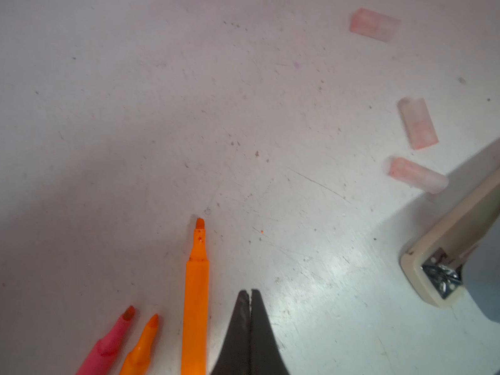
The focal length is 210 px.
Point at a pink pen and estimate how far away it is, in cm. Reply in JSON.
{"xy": [107, 349], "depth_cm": 12.8}
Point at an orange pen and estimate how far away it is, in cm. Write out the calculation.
Pixel: (196, 272)
Endpoints: (185, 296), (207, 297)
Apparent size = sqrt((207 - 185)^2 + (297 - 296)^2) = 22 px
Actual size ≈ 1.4 cm
Depth = focal length * actual size / apparent size = 210 * 1.4 / 22 = 13.4 cm
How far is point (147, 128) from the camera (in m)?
0.158
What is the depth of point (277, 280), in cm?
15.0
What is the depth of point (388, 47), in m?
0.185
